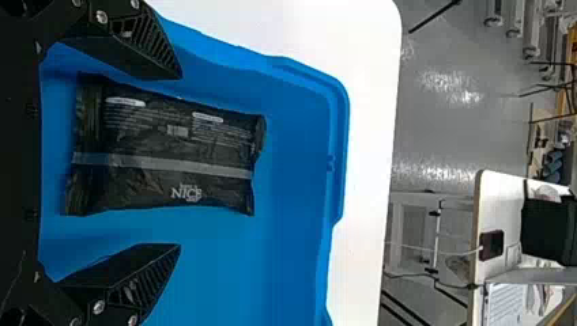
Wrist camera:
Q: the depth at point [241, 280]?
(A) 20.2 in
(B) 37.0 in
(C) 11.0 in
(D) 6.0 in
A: (C)
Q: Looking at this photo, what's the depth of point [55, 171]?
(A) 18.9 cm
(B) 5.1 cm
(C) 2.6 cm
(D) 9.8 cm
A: (A)
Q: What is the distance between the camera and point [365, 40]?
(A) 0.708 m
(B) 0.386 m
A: (B)
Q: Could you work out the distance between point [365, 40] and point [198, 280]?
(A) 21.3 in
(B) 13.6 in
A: (B)
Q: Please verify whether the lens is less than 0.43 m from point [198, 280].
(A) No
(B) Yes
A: (B)
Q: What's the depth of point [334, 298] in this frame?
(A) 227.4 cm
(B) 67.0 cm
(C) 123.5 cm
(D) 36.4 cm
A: (D)
